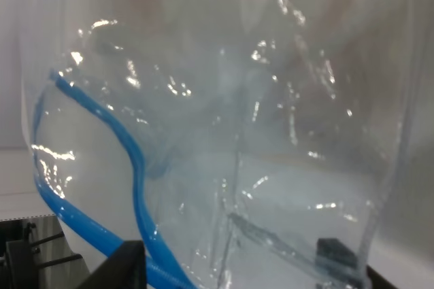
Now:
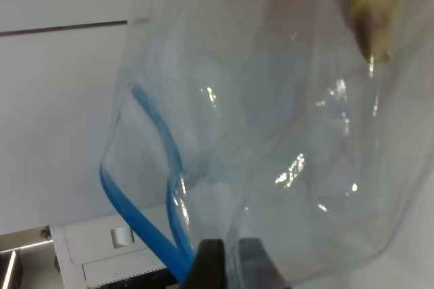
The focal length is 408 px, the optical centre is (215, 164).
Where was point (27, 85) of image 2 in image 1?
out of view
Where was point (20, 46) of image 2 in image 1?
out of view
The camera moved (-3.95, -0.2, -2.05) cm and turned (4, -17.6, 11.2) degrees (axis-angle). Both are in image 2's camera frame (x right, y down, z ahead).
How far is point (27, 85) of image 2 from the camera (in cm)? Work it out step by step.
Match in image 1: out of view, so can't triangulate
Depth by eye ≈ 71.0 cm
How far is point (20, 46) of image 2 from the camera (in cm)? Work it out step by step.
Match in image 1: out of view, so can't triangulate
Depth by eye ≈ 66.4 cm
